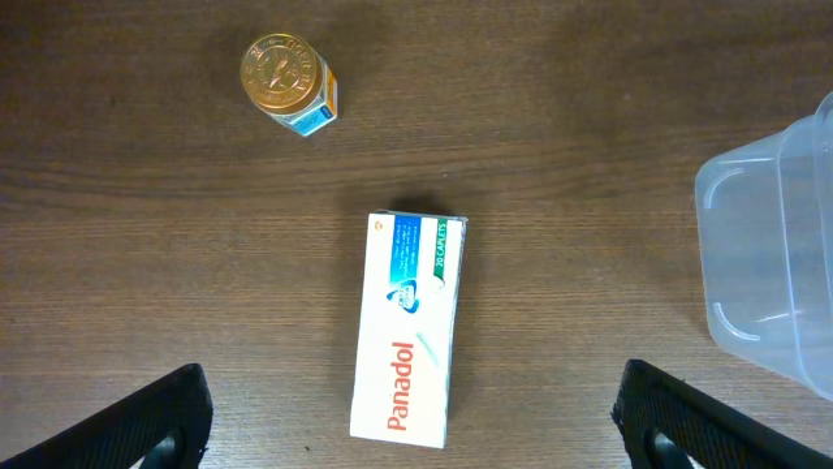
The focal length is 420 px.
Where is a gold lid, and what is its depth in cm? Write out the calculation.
Pixel: (279, 67)
Endpoints: (241, 74), (320, 74)
Span in the image = 320 − 241 = 79 px
Physical span ≈ 3.9 cm
Distance = focal length × physical span / span in the image = 420 × 3.9 / 79 = 20.7 cm
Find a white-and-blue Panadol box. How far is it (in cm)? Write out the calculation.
Pixel: (414, 241)
Endpoints: (396, 441), (418, 215)
Span in the image = √((418 − 396)² + (441 − 215)²) = 227 px
Physical span ≈ 11.9 cm
Distance = focal length × physical span / span in the image = 420 × 11.9 / 227 = 22.0 cm
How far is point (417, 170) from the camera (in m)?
0.254
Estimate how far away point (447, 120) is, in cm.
25.5
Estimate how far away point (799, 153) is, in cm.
17.2
